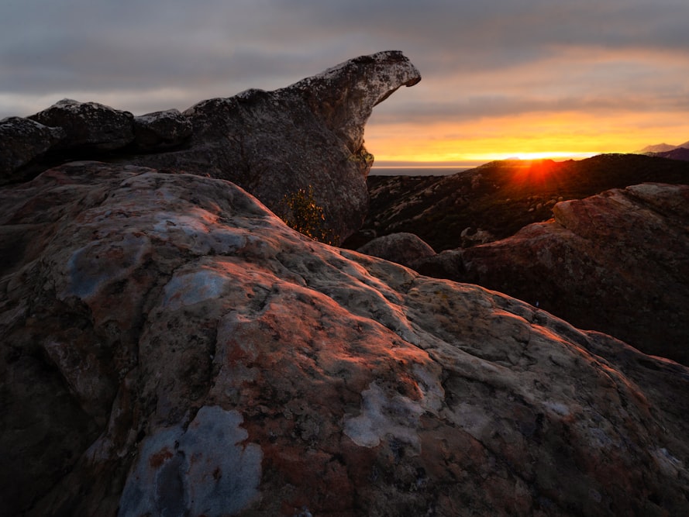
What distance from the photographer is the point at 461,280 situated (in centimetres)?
1294

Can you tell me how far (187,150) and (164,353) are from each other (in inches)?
497

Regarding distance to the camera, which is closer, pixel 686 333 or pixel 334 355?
pixel 334 355

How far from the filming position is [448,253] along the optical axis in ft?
46.2

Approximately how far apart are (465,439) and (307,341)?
1.60m

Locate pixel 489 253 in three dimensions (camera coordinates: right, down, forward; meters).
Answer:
(4.56, -0.15, 12.85)

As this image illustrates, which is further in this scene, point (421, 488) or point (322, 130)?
point (322, 130)

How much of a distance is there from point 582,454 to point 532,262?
9.19m

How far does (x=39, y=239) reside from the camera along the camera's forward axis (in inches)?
244

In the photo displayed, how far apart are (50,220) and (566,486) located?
25.5ft

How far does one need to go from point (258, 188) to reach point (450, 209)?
3024cm

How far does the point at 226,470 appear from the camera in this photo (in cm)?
273

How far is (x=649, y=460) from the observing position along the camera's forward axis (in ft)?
13.1

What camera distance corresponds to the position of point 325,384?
3.44 meters

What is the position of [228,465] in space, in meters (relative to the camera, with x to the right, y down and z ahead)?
(-0.76, 1.35, 2.75)

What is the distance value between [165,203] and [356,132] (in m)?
13.8

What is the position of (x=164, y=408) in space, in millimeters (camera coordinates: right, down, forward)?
(-1338, 1117, 3158)

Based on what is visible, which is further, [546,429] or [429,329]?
[429,329]

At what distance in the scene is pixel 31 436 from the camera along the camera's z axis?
3.44m

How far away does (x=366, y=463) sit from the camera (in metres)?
2.99

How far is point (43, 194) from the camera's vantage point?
7.54 m

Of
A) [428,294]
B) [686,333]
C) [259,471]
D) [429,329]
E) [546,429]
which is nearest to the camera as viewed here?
[259,471]

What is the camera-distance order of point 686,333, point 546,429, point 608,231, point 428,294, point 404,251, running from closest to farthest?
point 546,429 → point 428,294 → point 686,333 → point 608,231 → point 404,251
